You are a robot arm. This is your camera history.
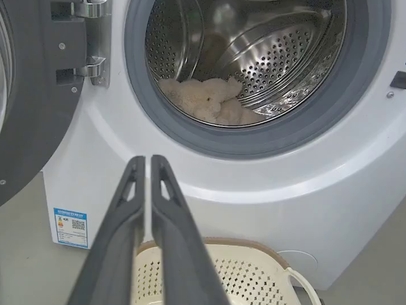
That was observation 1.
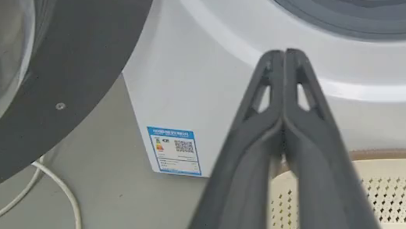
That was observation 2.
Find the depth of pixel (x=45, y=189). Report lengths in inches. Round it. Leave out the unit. 29
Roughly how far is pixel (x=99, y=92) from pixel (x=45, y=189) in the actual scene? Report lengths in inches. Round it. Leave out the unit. 15
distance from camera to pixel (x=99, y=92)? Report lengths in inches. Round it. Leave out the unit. 16
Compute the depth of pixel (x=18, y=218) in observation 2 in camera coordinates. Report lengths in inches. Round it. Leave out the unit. 27
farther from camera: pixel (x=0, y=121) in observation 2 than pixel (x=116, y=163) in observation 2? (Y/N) N.
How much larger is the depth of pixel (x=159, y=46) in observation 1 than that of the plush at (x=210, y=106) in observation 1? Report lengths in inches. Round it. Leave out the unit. 6
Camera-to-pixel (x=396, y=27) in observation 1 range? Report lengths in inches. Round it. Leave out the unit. 14
